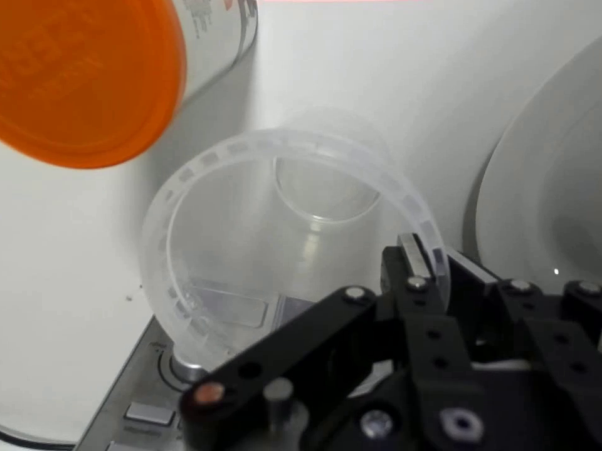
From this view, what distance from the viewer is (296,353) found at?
0.325 feet

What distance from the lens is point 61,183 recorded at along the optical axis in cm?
30.8

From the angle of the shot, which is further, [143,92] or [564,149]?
[564,149]

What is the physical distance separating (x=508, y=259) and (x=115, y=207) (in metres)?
0.275

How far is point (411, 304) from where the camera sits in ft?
0.385

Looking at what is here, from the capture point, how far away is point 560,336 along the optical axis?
0.093 meters

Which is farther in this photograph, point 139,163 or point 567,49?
point 139,163

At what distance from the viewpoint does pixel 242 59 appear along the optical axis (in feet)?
0.802

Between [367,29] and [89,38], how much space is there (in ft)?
0.514

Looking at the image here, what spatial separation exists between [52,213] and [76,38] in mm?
234

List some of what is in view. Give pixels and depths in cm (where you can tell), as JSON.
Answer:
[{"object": "cup", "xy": [232, 244]}, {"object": "orange-lidded can", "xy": [69, 75], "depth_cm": 13.0}, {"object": "grey plate", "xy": [515, 207], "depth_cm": 26.3}]

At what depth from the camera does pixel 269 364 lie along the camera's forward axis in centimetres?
9.6

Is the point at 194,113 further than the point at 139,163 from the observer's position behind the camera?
No

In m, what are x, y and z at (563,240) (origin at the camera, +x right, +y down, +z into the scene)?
(0.177, 0.010, 0.280)

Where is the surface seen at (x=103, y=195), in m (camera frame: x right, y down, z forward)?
(-0.137, -0.021, 0.309)

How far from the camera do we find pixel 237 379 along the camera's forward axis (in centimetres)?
9.2

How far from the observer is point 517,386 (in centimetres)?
8.6
